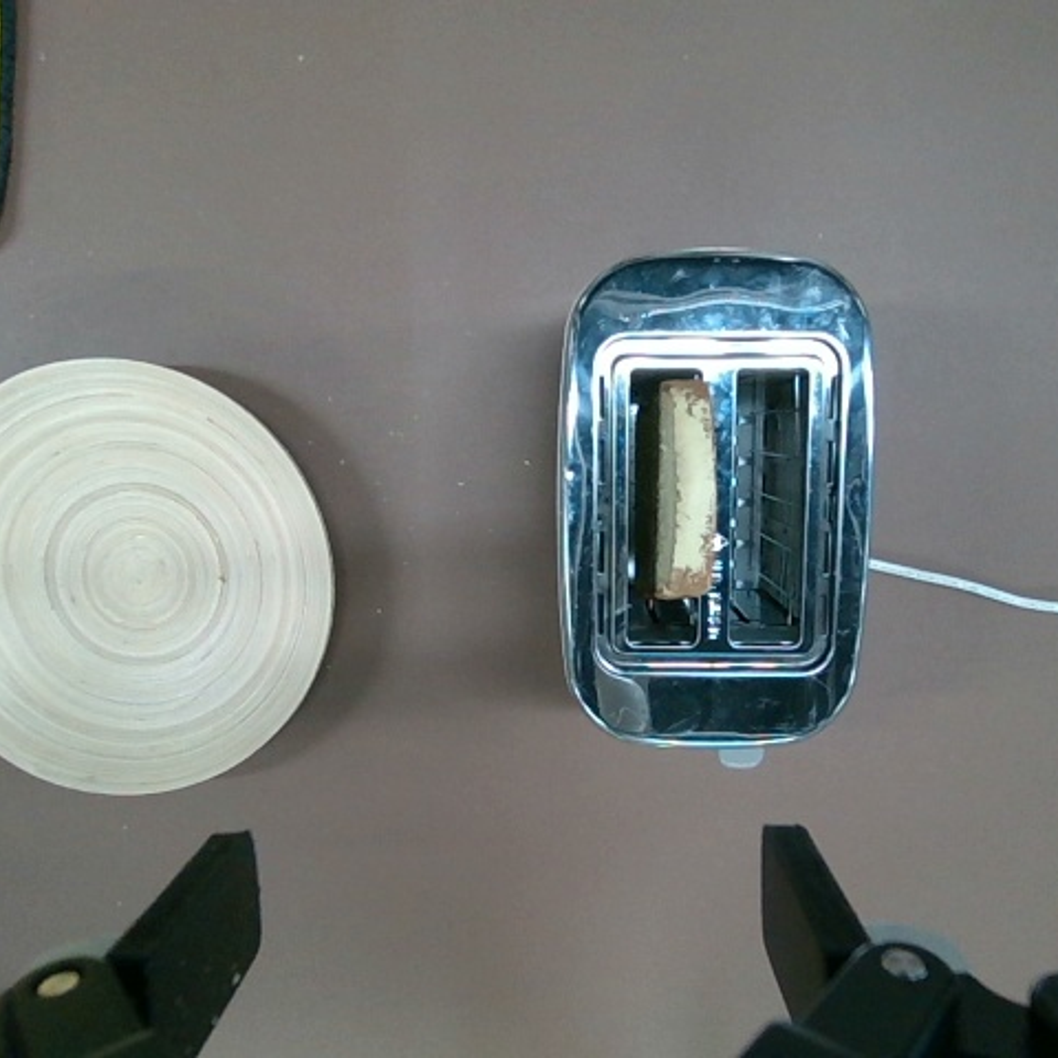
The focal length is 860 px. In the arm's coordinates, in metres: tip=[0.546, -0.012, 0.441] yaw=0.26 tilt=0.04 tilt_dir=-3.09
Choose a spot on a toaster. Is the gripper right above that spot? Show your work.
Toaster: at (719, 688)
Spot straight below the gripper: (564, 592)
Error right in the picture: about 0.080 m
Error up in the picture: about -0.050 m
Picture right, in the arm's axes = (cos(yaw), sin(yaw)) = (cos(0.26), sin(0.26)) = (0.966, 0.257)
Picture up, in the arm's axes = (-sin(yaw), cos(yaw)) = (-0.257, 0.966)
Move = error right * picture right + error up * picture up = 0.080 * (0.966, 0.257) + (-0.050) * (-0.257, 0.966) = (0.090, -0.028) m
Goal = tip + move = (0.546, -0.012) + (0.090, -0.028) = (0.636, -0.040) m
Length of the move = sqrt(0.090^2 + (-0.028)^2) = 0.094 m
Lined up (within 0.02 m)? 0.094 >= 0.02, so no
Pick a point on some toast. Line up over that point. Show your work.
Toast: at (682, 486)
Spot straight below the gripper: (564, 592)
Error right in the picture: about 0.059 m
Error up in the picture: about 0.054 m
Picture right, in the arm's axes = (cos(yaw), sin(yaw)) = (cos(0.26), sin(0.26)) = (0.966, 0.257)
Picture up, in the arm's axes = (-sin(yaw), cos(yaw)) = (-0.257, 0.966)
Move = error right * picture right + error up * picture up = 0.059 * (0.966, 0.257) + 0.054 * (-0.257, 0.966) = (0.043, 0.067) m
Goal = tip + move = (0.546, -0.012) + (0.043, 0.067) = (0.589, 0.055) m
Length of the move = sqrt(0.043^2 + 0.067^2) = 0.080 m
Lined up before the move (within 0.02 m)? 0.080 >= 0.02, so no
